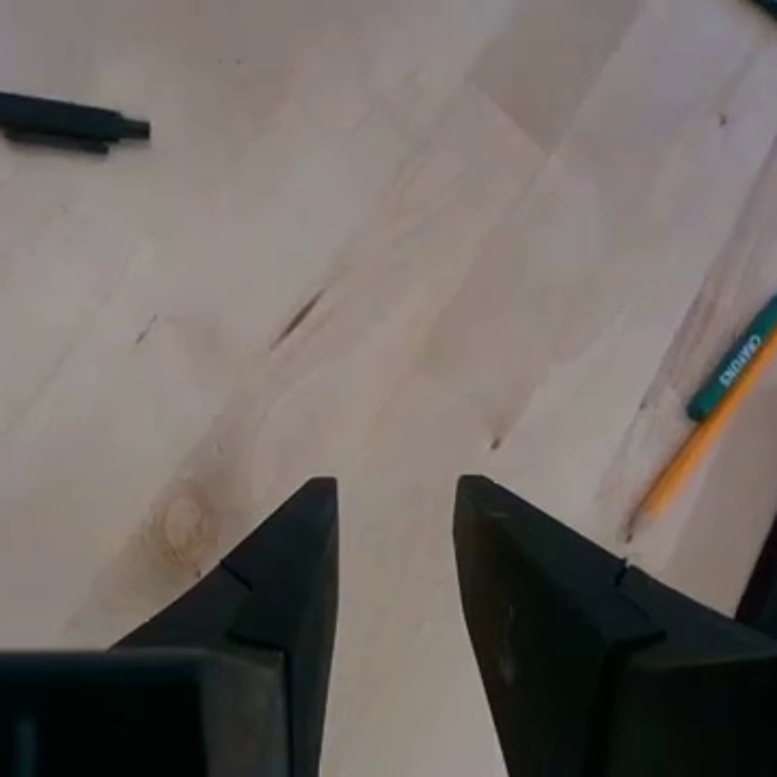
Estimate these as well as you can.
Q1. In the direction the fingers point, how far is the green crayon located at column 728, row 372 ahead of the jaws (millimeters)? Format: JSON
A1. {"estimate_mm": 194}

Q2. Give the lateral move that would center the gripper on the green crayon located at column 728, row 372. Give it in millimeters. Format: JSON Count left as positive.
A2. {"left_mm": -165}

